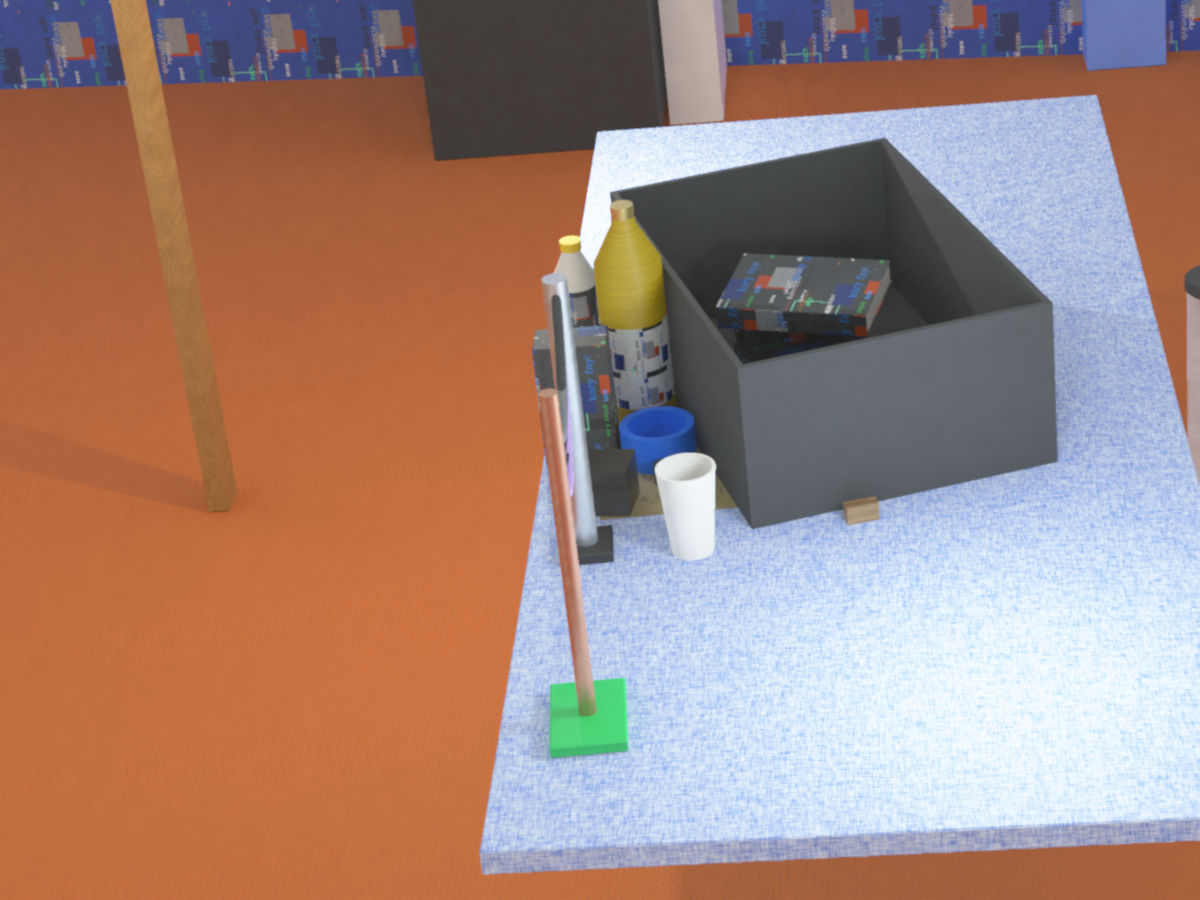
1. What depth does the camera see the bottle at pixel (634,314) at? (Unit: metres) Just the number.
3.60
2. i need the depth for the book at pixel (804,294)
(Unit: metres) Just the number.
3.70
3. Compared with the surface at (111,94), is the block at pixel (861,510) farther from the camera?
No
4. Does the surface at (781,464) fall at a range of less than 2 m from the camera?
No
